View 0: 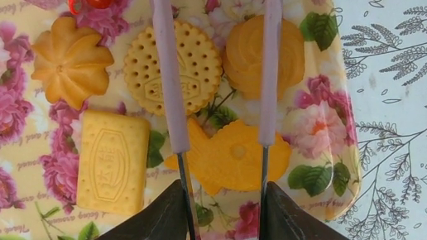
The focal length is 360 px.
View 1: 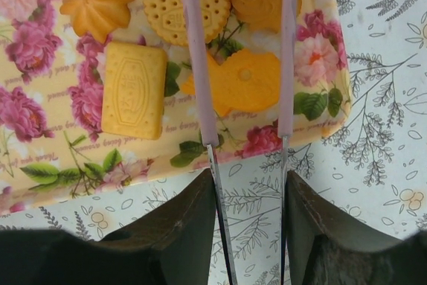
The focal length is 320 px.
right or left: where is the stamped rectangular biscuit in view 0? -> left
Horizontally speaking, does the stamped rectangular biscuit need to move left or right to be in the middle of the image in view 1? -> right
